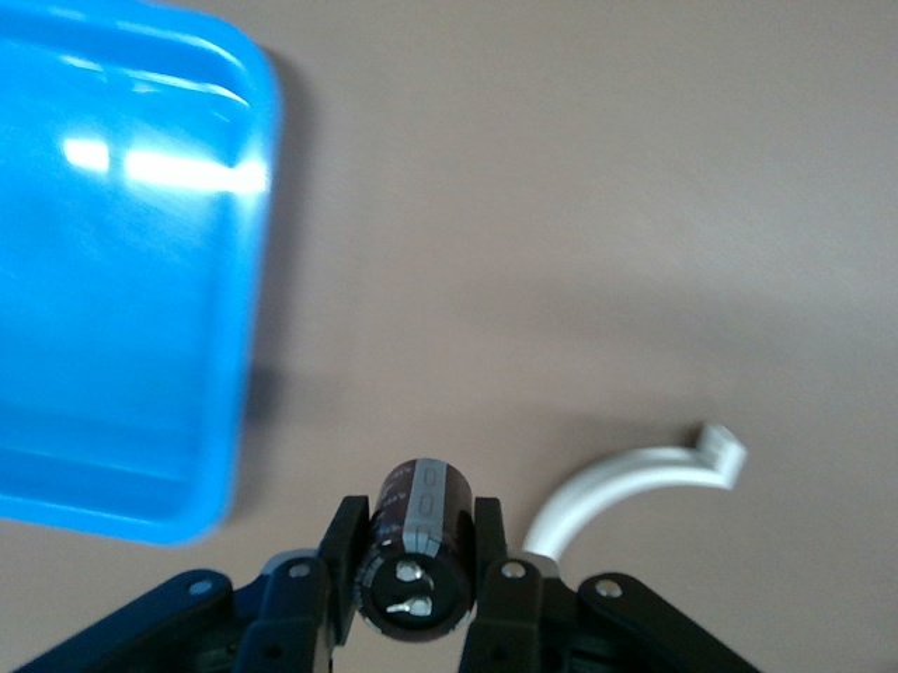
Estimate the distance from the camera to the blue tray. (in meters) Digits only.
0.273
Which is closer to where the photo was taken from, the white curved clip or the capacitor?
capacitor
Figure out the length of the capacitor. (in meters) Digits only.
0.049
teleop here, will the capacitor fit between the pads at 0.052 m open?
Yes
